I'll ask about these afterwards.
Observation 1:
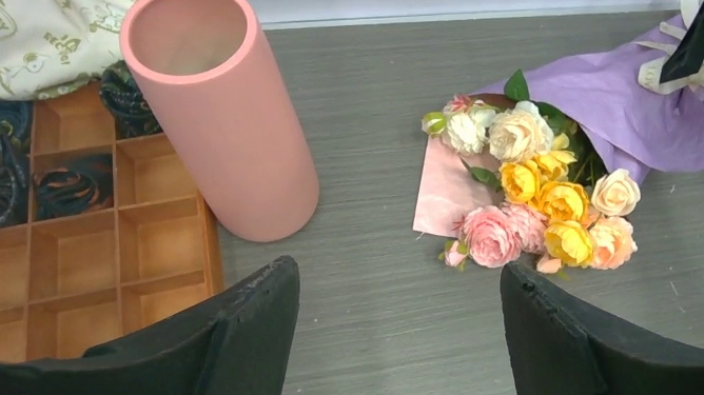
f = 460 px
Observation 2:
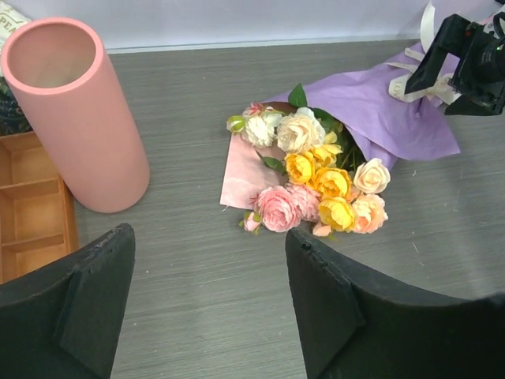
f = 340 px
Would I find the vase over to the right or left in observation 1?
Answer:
left
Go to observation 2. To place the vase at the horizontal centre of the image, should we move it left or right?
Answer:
right
